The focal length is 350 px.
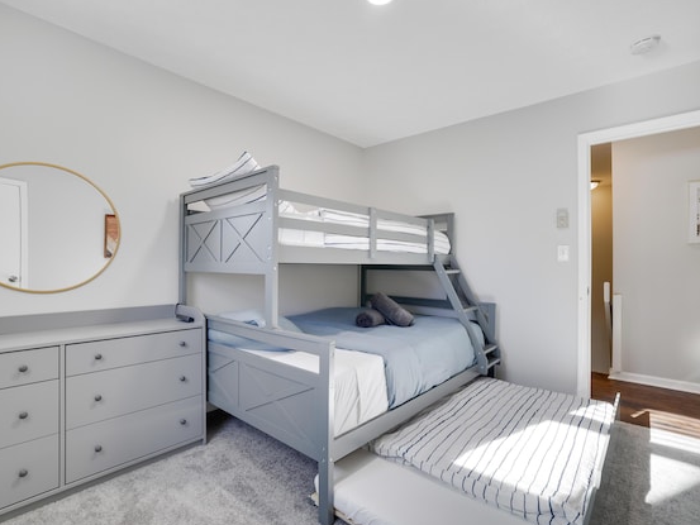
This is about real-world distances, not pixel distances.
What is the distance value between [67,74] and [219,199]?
3.60 ft

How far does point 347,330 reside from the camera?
102 inches

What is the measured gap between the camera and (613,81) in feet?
8.29

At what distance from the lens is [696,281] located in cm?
315

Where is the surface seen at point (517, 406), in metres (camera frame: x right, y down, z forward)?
(1.10, 0.95, 2.24)

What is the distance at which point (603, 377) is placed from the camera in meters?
3.60

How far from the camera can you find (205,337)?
227 cm

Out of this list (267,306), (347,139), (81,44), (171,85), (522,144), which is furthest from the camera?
(347,139)

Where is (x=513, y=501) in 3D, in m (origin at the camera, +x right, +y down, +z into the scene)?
(0.66, 0.96, 1.37)

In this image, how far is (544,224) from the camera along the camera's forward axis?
2830 mm

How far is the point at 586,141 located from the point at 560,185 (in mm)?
368

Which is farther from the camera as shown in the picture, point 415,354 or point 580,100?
point 580,100

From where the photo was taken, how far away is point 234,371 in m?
2.09

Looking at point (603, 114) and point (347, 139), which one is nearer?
point (603, 114)

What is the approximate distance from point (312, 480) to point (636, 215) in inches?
152

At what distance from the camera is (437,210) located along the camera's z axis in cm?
348

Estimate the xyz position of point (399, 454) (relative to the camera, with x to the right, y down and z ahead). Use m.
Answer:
(0.25, 0.96, 1.72)

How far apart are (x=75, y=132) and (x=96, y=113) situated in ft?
0.58

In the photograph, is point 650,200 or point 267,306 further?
point 650,200

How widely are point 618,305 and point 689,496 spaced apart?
2263 mm

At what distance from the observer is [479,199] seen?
3.20 meters

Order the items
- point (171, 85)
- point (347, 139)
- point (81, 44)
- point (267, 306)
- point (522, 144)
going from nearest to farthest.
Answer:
point (267, 306)
point (81, 44)
point (171, 85)
point (522, 144)
point (347, 139)

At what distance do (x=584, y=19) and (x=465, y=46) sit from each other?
0.62m
